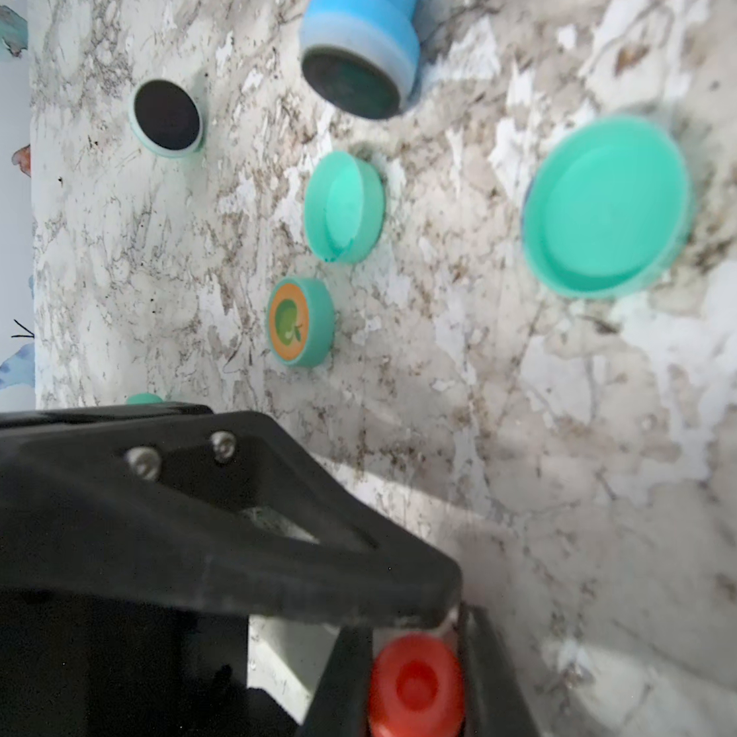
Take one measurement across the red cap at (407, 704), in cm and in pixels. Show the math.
True span ~ 1.5 cm
Opposite edges: (369, 704), (463, 704)
Span in the image = 463 - 369 = 94 px
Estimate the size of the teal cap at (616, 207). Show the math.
True span ~ 2.6 cm
Opposite edges: (524, 207), (694, 207)
Span in the image = 694 - 524 = 170 px
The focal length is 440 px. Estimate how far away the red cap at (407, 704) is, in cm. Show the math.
Distance = focal length * true span / span in the image = 440 * 1.5 / 94 = 7.0 cm
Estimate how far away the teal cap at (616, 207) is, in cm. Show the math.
Distance = focal length * true span / span in the image = 440 * 2.6 / 170 = 6.7 cm
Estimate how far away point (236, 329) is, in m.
0.17
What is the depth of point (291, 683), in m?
0.16
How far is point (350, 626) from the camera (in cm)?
6.5
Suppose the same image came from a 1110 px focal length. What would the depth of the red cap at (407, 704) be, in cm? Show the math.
Distance = focal length * true span / span in the image = 1110 * 1.5 / 94 = 17.7 cm
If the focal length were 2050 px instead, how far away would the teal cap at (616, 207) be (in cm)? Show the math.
Distance = focal length * true span / span in the image = 2050 * 2.6 / 170 = 31.4 cm
